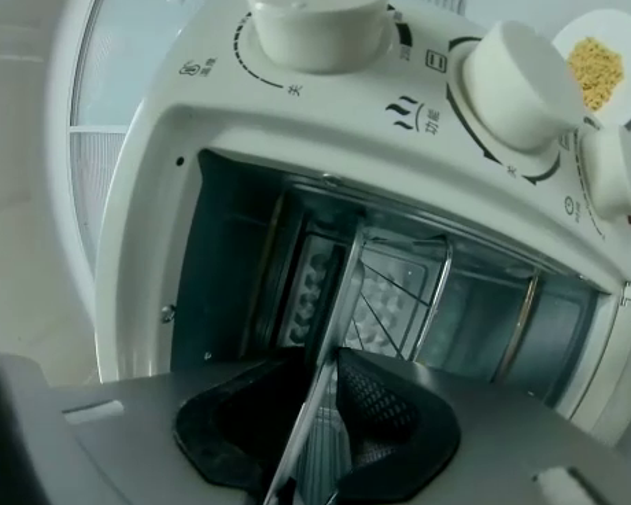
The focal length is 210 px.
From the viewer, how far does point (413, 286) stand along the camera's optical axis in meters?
0.284

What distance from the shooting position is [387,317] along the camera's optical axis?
0.291m

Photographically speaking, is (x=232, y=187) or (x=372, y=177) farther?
(x=232, y=187)

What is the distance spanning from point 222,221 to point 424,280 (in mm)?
282

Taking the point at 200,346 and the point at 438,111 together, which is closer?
the point at 438,111

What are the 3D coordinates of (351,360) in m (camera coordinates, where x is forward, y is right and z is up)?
(0.084, 0.016, -0.047)

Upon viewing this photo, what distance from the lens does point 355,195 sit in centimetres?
6.7

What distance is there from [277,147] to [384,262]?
10.06 inches

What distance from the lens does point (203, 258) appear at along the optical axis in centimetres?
7.4

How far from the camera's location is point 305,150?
2.38 inches

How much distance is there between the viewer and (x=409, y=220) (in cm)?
7.6

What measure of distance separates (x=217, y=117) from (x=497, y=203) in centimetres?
8.2

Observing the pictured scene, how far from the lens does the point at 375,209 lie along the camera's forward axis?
0.076 m

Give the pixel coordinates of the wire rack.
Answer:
(409, 284)

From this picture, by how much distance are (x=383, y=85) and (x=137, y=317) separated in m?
0.098

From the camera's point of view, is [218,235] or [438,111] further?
[218,235]

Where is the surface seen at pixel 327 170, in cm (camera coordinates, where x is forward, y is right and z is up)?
(6.1, 0.4, 2.5)

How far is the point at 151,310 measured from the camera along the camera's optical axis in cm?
5.7
